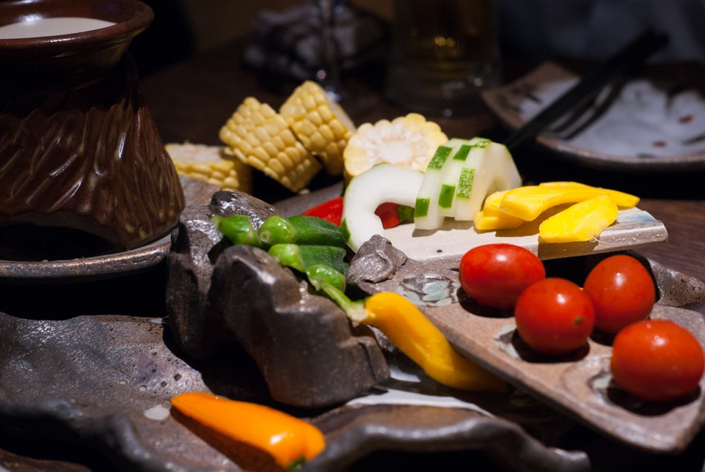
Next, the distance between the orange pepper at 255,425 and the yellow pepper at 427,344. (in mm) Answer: 74 millimeters
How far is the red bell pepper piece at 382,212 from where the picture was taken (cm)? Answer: 49.2 centimeters
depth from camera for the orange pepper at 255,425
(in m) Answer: 0.391 meters
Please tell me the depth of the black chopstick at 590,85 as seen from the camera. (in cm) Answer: 67.7 centimeters
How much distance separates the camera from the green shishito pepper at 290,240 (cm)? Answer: 42.9 centimeters
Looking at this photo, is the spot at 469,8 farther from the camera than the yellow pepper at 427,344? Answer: yes
